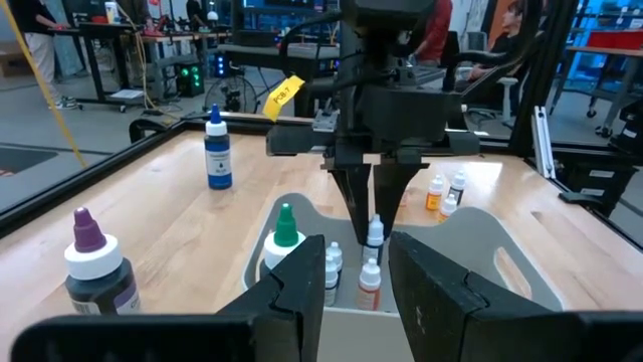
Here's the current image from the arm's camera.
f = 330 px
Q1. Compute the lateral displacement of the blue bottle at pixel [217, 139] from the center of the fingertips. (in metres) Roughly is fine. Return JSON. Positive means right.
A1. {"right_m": -0.15}

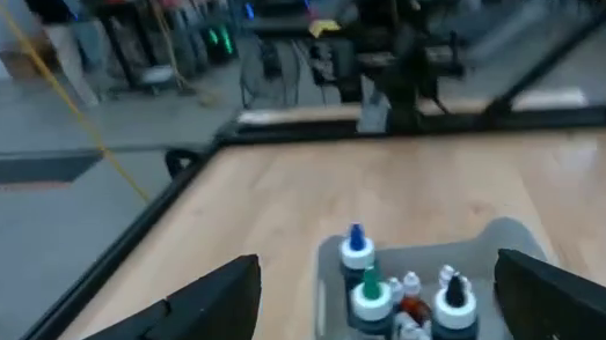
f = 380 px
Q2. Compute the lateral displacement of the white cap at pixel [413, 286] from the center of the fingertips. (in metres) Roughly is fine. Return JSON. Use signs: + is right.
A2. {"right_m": 0.06}

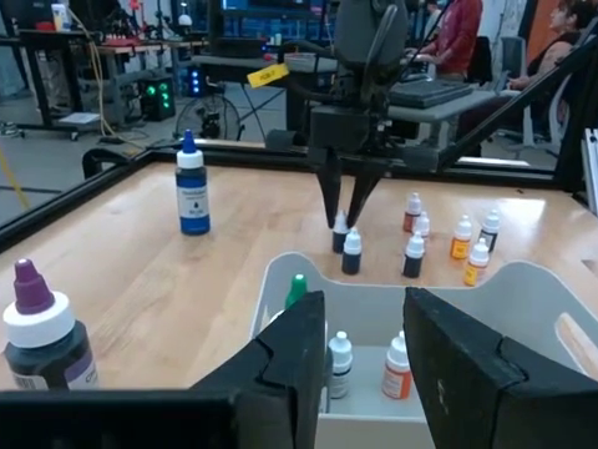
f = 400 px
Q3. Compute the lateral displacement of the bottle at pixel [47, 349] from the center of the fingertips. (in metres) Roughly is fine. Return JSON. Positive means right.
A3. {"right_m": -0.14}

